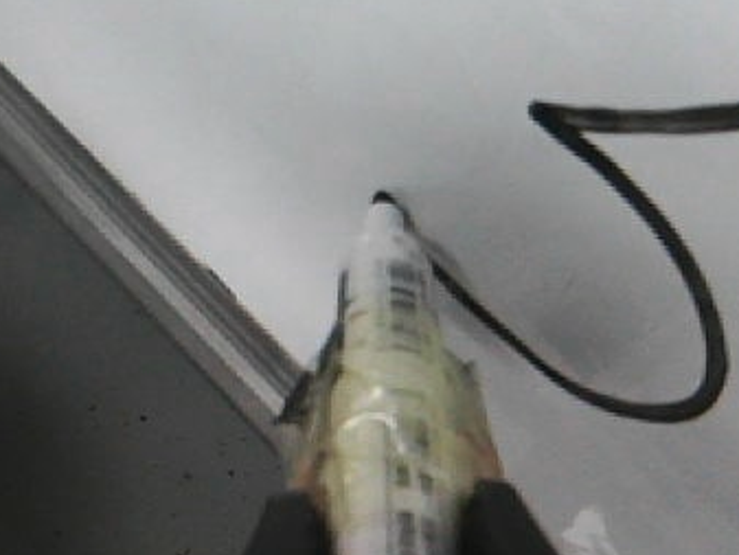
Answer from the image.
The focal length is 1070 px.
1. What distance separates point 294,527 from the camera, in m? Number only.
0.104
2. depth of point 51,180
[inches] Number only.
9.6
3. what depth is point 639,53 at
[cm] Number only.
14.6
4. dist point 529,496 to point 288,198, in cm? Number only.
7.0
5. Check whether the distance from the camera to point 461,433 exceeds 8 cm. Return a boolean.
true
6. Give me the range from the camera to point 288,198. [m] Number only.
0.202
